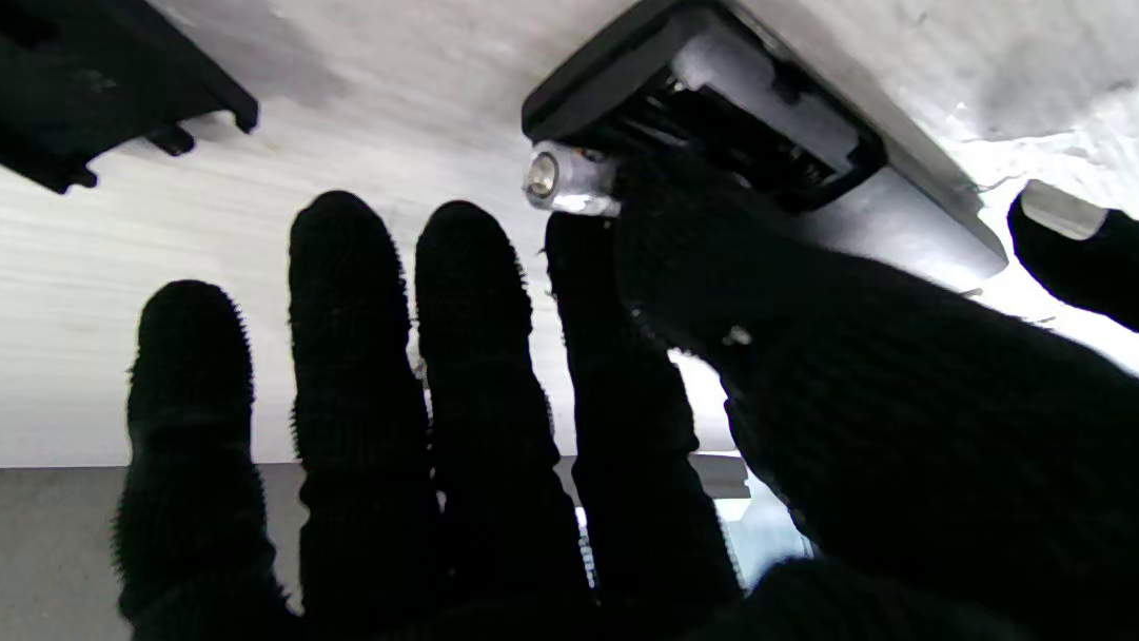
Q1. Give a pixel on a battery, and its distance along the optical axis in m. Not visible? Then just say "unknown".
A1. 563,181, 0.089 meters

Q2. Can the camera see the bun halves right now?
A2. nope

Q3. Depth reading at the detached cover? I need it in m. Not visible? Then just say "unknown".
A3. roughly 0.076 meters

